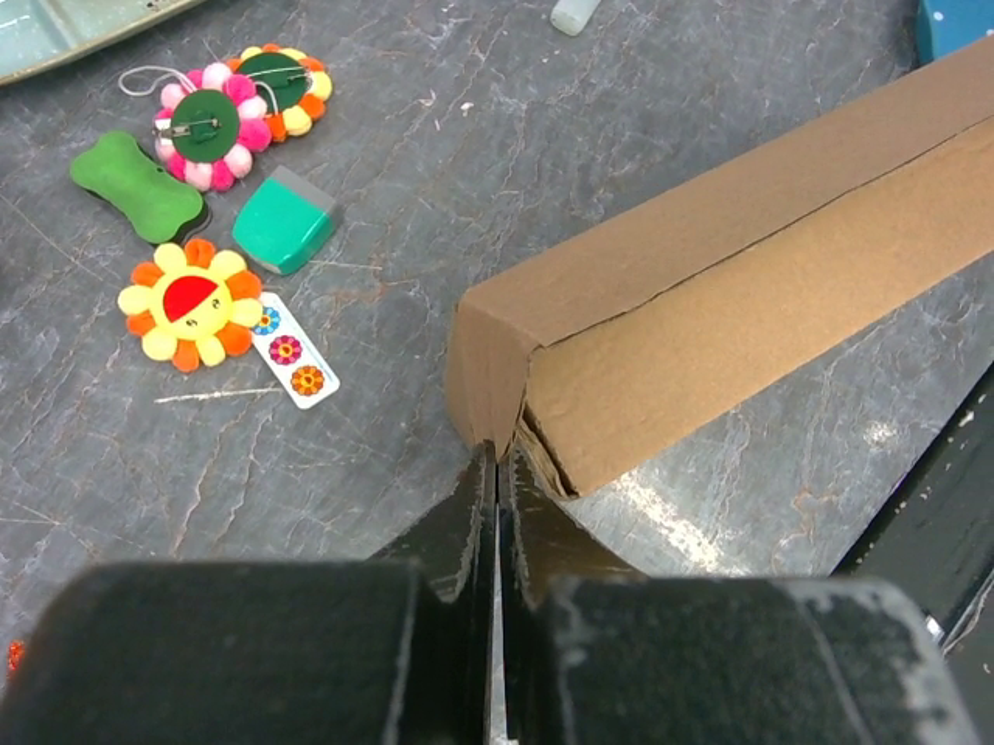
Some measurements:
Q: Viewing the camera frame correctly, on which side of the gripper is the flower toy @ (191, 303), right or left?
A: Left
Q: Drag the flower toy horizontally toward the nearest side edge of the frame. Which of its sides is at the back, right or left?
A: Right
